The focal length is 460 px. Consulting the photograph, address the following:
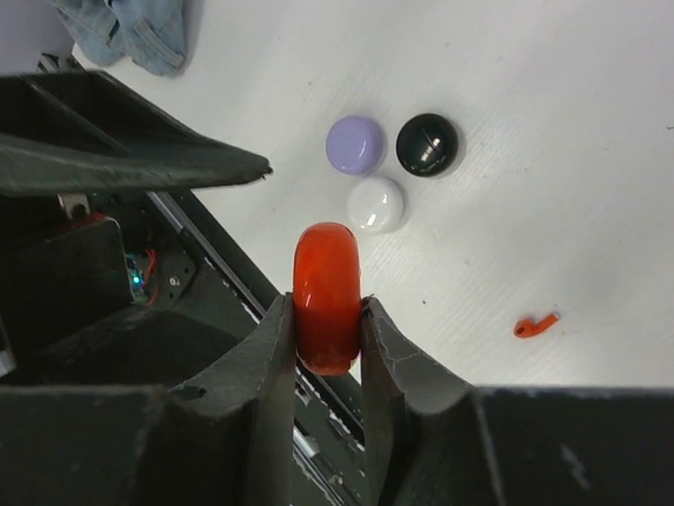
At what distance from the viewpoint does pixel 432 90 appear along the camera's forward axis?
1.194 feet

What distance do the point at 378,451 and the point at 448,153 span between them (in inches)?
11.16

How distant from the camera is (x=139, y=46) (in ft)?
1.558

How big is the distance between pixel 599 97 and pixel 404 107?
141 millimetres

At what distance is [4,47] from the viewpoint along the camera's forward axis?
23.31 inches

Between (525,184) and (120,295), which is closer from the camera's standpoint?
(120,295)

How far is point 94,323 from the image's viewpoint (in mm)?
181

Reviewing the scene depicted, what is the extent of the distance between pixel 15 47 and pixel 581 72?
2.220 feet

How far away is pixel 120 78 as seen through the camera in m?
0.553

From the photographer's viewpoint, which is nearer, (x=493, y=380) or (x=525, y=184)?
(x=525, y=184)

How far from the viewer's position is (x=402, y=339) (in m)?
0.104

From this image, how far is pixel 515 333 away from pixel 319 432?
0.216 metres

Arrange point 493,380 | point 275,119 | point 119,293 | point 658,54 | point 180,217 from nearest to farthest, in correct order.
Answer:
point 119,293
point 658,54
point 493,380
point 275,119
point 180,217

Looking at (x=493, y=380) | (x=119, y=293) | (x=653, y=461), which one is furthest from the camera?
(x=493, y=380)

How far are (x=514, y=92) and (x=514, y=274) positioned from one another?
0.134 metres

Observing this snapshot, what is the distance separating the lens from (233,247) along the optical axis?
487 mm

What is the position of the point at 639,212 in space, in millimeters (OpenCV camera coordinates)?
(200, -27, 301)

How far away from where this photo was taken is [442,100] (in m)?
0.361

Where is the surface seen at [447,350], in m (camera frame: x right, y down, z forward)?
(0.090, 0.079, 0.375)

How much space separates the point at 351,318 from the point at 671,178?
0.273 m

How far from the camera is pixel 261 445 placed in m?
0.071

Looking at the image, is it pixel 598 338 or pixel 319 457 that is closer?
pixel 598 338

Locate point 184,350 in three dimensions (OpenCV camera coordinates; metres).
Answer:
(-0.055, 0.035, 0.165)
